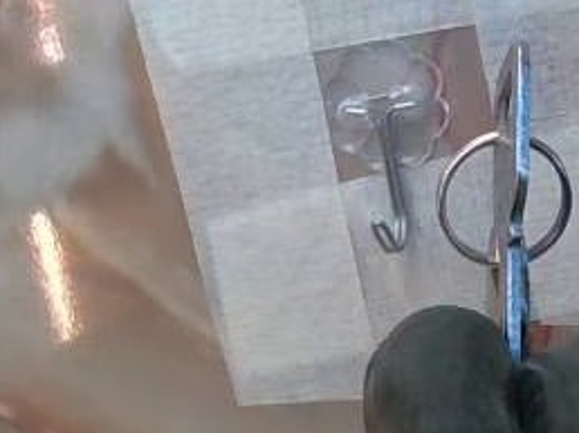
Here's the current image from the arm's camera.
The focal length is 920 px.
[request] What's nearer the camera in this picture, the spot at (39, 409) or the spot at (187, 63)?
[reply] Measured from the camera, the closer of the spot at (39, 409) and the spot at (187, 63) is the spot at (187, 63).
[request] How far do you reckon the spot at (39, 409) is from the spot at (290, 409)? No need to be exact.
[reply] The Euclidean distance from the spot at (39, 409) to the spot at (290, 409) measures 6 cm.
[request] How far away does the spot at (290, 409) sit from the point where this was shot? No need to be exact.
[reply] The spot at (290, 409) is at a depth of 19 cm.
[request] Need depth of the spot at (218, 353) from the camera. No need to be exact.
[reply] Relative to the camera, the spot at (218, 353) sits at a depth of 19 cm.
[request] Checking: how far is the spot at (173, 162) from my camera right now? No need to be exact.
[reply] The z-distance from the camera to the spot at (173, 162) is 19 cm.
[request] What's the z-distance of the spot at (239, 360) from the camera? No need to be exact.
[reply] From where the picture was taken, the spot at (239, 360) is about 19 cm away.
[request] Give me the range from the camera to the spot at (21, 348). No need to be exact.
[reply] Relative to the camera, the spot at (21, 348) sits at a depth of 21 cm.
